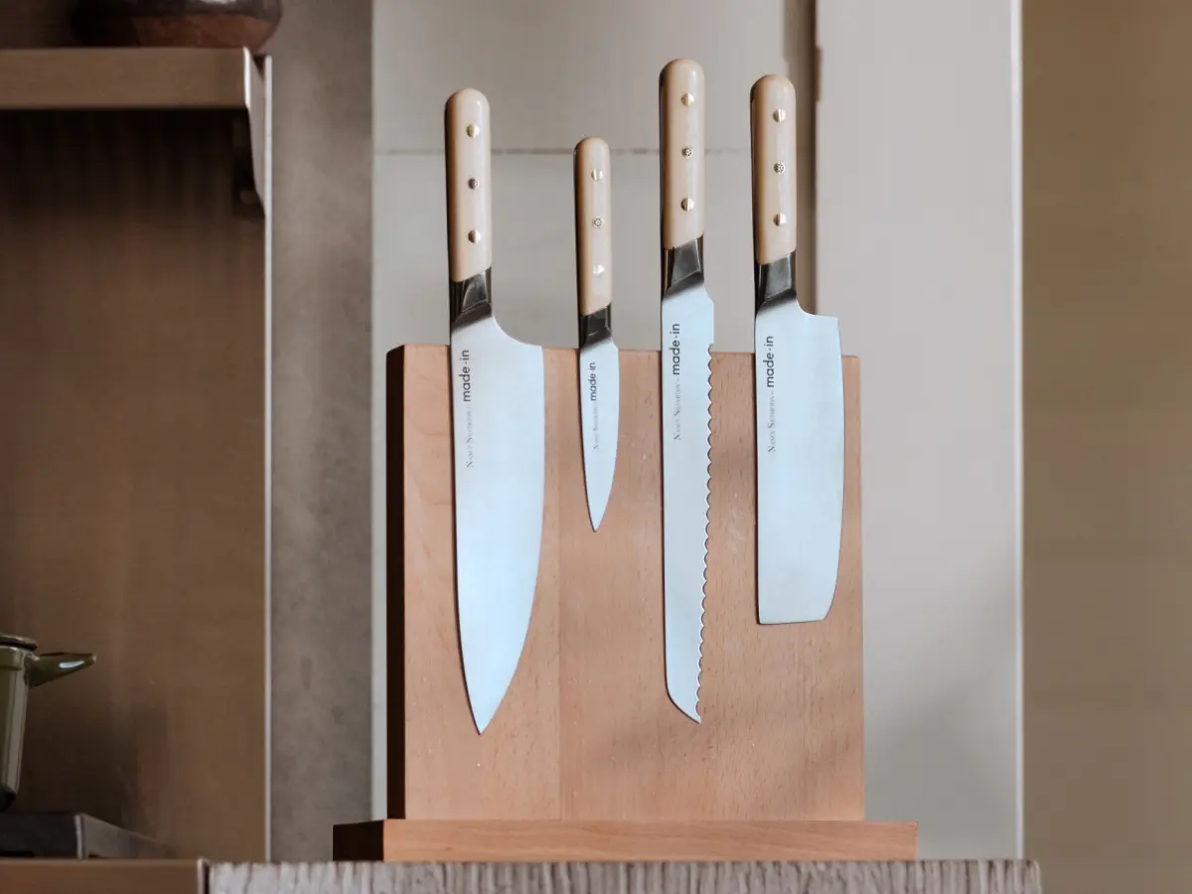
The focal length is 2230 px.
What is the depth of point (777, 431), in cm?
118.4
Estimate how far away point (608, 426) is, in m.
1.17
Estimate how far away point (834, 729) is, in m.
1.16
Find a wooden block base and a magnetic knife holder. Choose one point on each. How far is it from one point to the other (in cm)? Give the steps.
Wooden block base: pixel (625, 839), depth ~ 112.1 cm
Magnetic knife holder: pixel (612, 661), depth ~ 115.0 cm
Gap across the image ~ 8.7 cm
Depth gap = 115.0 - 112.1 = 2.9 cm
Distance = sqrt(gap across the image**2 + depth gap**2) = sqrt(8.7**2 + 2.9**2) = 9.2 cm
